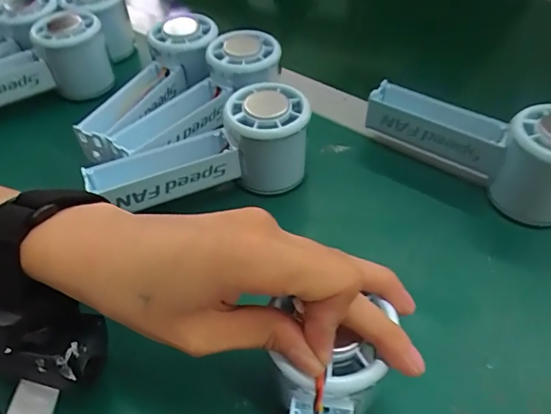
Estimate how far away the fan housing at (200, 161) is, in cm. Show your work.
Opposite edges: (80, 170), (305, 142)
Actual size ≈ 15.1 cm
Size in pixels = √((305 − 80)² + (170 − 142)²) = 227 px
Focal length ≈ 450 px
Distance from the camera = focal length × actual size ÷ size in pixels = 450 × 15.1 ÷ 227 = 29.9 cm
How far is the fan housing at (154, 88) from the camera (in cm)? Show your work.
Opposite edges: (78, 141), (214, 22)
Actual size ≈ 14.1 cm
Size in pixels = √((214 − 78)² + (141 − 22)²) = 181 px
Distance from the camera = focal length × actual size ÷ size in pixels = 450 × 14.1 ÷ 181 = 35.1 cm
